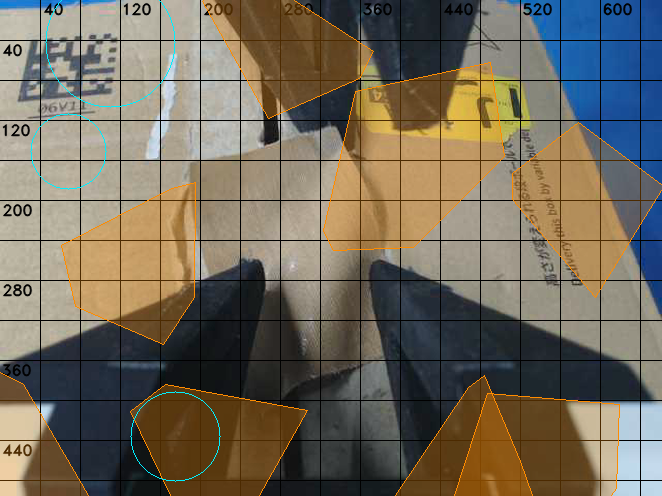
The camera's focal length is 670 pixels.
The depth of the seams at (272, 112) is 21 centimeters.
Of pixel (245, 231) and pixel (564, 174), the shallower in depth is pixel (245, 231).
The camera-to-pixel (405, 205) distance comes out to 19 centimeters.
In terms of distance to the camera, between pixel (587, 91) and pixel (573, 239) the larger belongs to pixel (587, 91).
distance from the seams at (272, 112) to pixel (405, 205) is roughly 5 centimeters
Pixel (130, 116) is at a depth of 21 centimeters.
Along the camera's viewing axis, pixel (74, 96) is 22 centimeters out.
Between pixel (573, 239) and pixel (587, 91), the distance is 23 centimeters.
